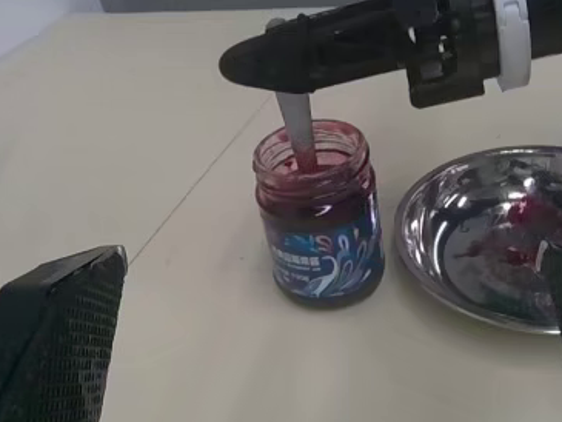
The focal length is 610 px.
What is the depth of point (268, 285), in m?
0.320
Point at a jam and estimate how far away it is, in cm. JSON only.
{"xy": [321, 211], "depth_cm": 26.5}
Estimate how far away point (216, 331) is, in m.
0.300
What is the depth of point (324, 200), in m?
0.263
